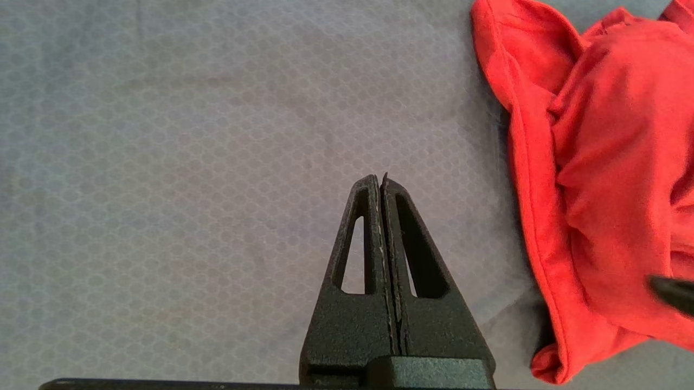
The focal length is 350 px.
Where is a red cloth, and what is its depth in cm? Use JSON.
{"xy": [593, 88], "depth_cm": 22.7}
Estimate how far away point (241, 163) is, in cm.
20.7
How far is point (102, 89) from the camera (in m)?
0.19
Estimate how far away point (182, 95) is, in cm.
19.7
